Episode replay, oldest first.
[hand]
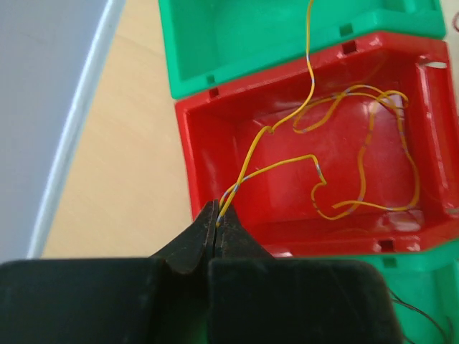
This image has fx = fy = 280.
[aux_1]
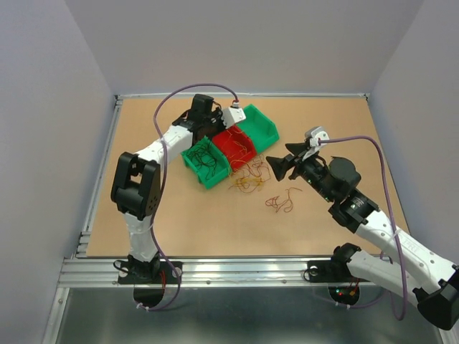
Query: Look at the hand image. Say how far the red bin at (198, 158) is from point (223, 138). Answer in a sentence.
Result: It comes to 4.3 centimetres.
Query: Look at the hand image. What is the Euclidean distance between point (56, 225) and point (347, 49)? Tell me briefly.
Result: Straight line: 42.7 centimetres.
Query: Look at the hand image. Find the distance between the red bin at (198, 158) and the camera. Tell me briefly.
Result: Roughly 20.9 centimetres from the viewpoint.
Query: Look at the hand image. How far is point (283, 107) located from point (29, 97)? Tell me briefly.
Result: Somewhere around 29.9 centimetres.
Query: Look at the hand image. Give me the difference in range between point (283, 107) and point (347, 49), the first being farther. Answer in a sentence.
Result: Depth difference is 8.1 centimetres.
